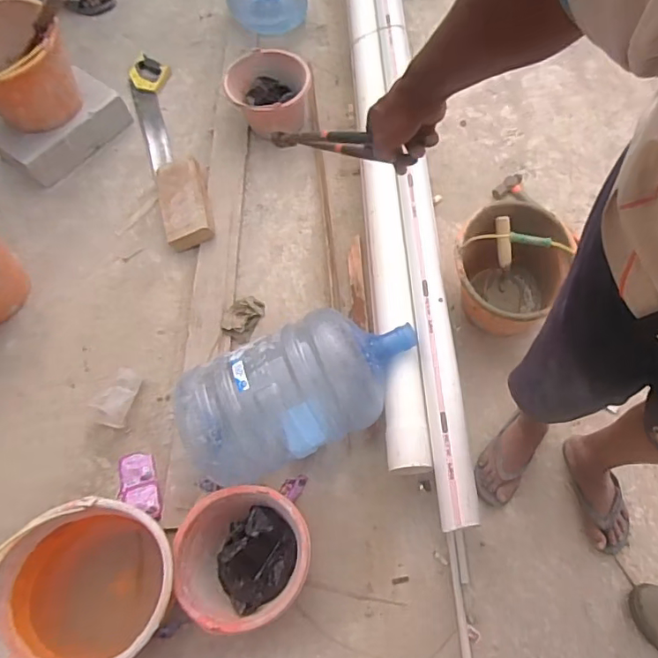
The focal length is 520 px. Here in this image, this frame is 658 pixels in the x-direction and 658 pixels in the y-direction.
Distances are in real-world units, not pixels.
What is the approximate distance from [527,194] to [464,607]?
1130 millimetres

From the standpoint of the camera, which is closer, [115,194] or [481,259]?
[481,259]

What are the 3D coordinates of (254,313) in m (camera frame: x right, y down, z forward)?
(-0.181, -0.042, 1.389)

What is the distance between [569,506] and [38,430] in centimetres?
124.6

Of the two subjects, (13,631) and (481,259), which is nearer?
(13,631)

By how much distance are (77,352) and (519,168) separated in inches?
53.73

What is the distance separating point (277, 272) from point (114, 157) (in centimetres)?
68.3

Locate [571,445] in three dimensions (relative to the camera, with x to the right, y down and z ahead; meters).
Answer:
(0.557, 0.266, 1.115)

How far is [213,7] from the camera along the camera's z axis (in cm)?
194.4

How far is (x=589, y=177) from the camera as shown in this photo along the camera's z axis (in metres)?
1.527

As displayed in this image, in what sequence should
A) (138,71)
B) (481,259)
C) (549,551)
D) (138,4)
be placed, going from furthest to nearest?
(138,4), (138,71), (481,259), (549,551)

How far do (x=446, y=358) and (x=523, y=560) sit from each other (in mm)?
484

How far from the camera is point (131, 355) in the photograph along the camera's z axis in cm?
137.6

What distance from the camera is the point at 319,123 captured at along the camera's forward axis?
5.544 ft

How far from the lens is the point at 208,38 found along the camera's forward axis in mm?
1876

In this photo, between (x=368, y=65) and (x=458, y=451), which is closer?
(x=458, y=451)

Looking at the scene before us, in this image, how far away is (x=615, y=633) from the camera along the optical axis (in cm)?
102.9

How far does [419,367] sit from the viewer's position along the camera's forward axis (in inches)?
42.84

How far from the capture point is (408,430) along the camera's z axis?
41.39 inches

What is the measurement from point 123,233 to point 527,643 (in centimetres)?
145.1

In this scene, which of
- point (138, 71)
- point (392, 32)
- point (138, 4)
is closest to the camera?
point (392, 32)

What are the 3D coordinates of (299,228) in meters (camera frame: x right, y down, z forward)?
(-0.073, -0.289, 1.513)

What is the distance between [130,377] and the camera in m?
1.322
